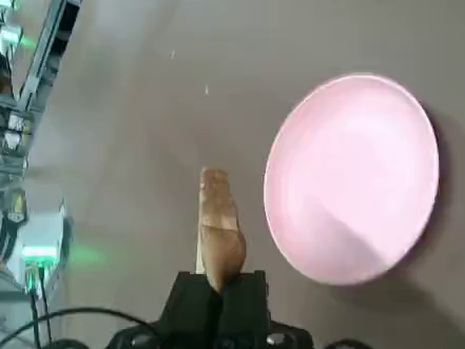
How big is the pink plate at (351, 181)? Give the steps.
True size ≈ 19.6 cm
Opposite edges: (351, 75), (351, 284)
Size in pixels = 284 − 75 = 209 px
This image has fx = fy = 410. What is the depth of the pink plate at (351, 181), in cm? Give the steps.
Distance from the camera = focal length × true size ÷ size in pixels = 410 × 19.6 ÷ 209 = 38.4 cm
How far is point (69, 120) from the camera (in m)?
1.287
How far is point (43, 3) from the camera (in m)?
2.251
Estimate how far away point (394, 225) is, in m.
0.351
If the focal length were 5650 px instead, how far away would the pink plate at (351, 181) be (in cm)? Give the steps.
Distance from the camera = focal length × true size ÷ size in pixels = 5650 × 19.6 ÷ 209 = 529.9 cm
